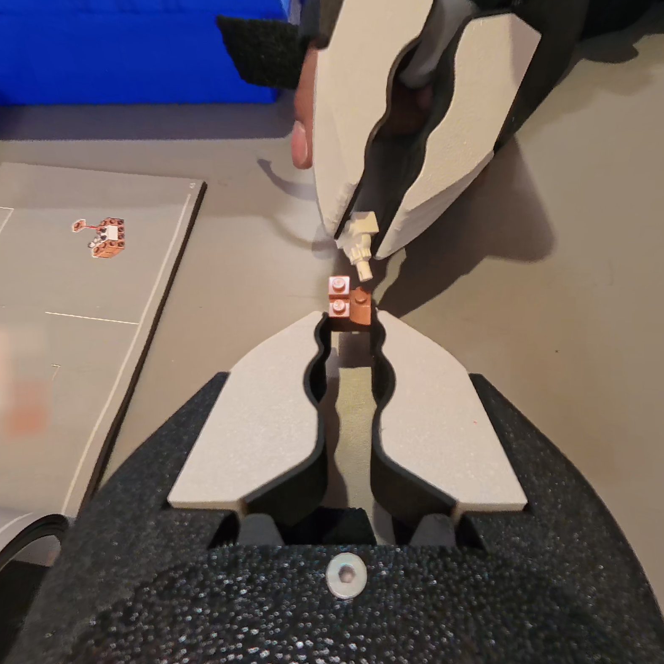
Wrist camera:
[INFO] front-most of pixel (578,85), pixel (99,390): pixel (99,390)
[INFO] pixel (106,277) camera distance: 18.8 cm
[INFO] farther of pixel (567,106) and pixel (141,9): pixel (567,106)
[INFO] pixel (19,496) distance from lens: 14.5 cm
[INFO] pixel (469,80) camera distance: 11.8 cm
